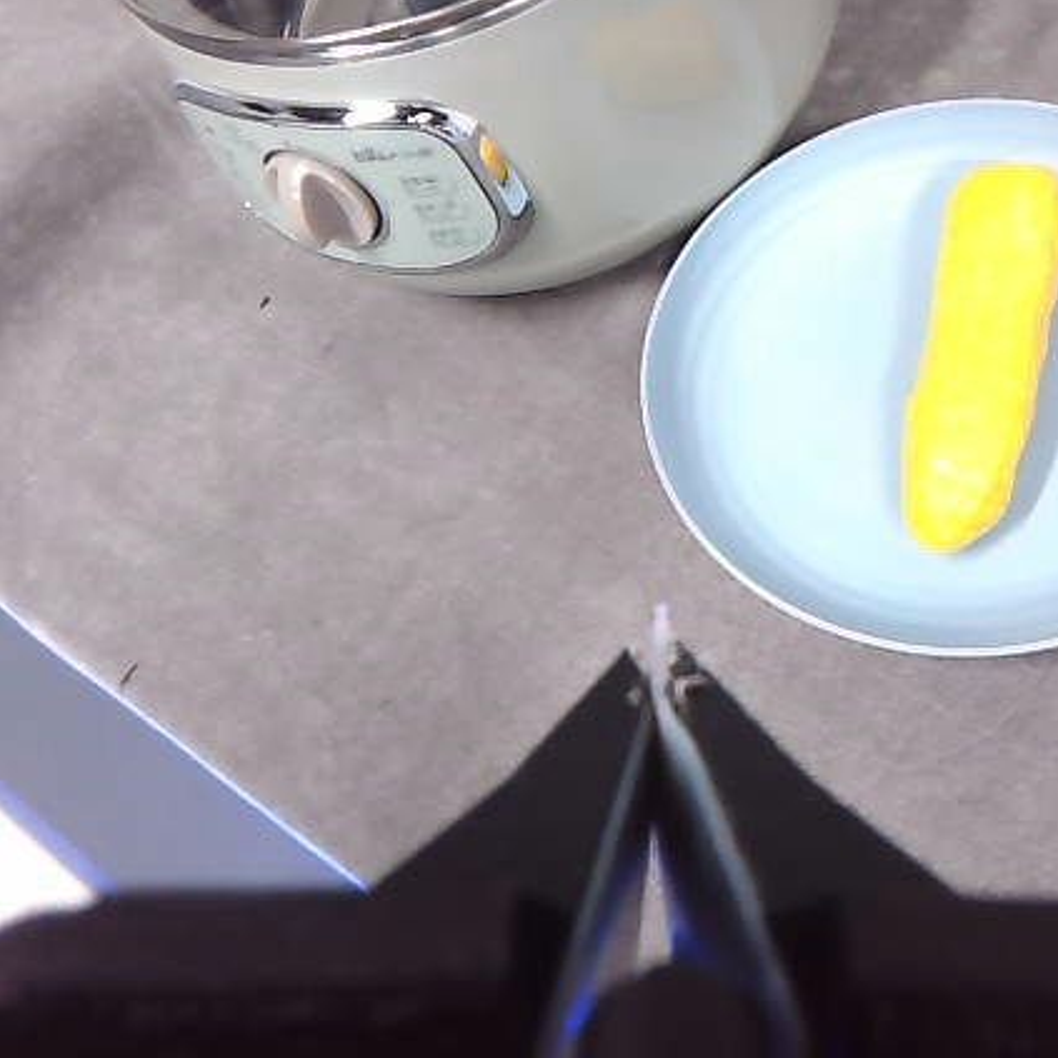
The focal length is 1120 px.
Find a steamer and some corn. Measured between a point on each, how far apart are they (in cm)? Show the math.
Steamer: pixel (664, 86), depth ≈ 35.1 cm
Corn: pixel (986, 351), depth ≈ 33.6 cm
Difference across the image ≈ 12.7 cm
Depth difference = 35.1 - 33.6 = 1.5 cm
Distance = sqrt(difference across the image^2 + depth difference^2) = sqrt(12.7^2 + 1.5^2) = 12.8 cm
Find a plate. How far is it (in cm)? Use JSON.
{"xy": [764, 396], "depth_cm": 38.3}
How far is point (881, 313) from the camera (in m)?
0.39
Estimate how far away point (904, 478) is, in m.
0.34
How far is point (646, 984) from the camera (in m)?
0.08
